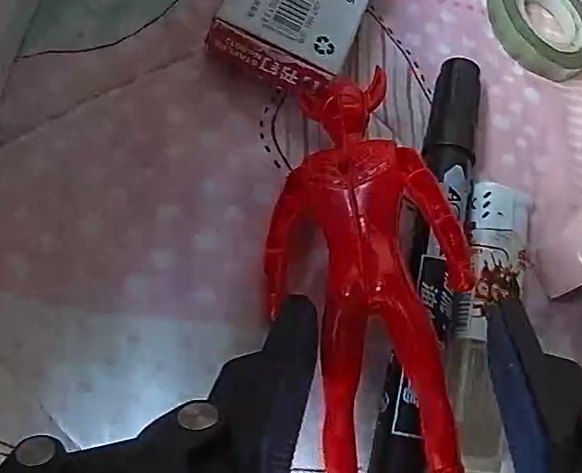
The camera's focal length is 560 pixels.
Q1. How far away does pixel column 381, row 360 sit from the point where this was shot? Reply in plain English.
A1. Its depth is about 5.3 in.

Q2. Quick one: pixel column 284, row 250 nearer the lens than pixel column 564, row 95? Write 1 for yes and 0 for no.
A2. 1

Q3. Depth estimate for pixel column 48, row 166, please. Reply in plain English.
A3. Maybe 5.1 in.

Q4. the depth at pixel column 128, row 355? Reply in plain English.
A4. 4.8 in, roughly.

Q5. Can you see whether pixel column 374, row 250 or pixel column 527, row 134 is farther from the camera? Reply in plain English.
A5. Pixel column 527, row 134 is further.

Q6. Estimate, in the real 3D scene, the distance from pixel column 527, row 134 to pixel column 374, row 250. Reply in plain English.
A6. Somewhere around 3.3 in.

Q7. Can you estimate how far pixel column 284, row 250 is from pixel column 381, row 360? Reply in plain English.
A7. About 1.4 in.

